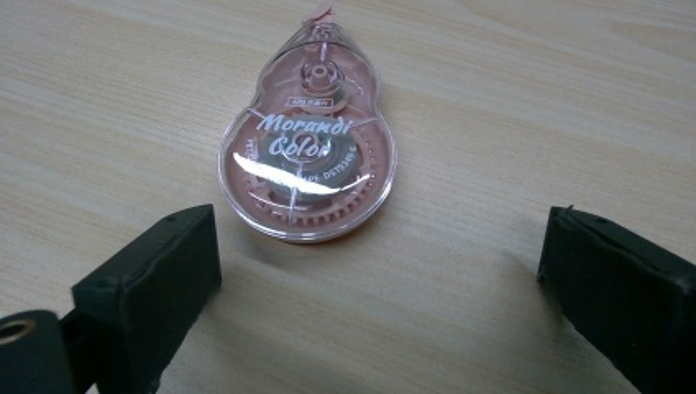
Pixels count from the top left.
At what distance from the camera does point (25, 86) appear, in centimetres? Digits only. 13.9
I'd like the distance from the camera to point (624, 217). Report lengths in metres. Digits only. 0.111
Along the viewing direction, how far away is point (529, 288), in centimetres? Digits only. 10.1
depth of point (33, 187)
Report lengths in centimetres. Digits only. 11.8
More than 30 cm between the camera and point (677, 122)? No.
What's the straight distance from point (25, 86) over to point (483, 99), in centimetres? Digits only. 17.7
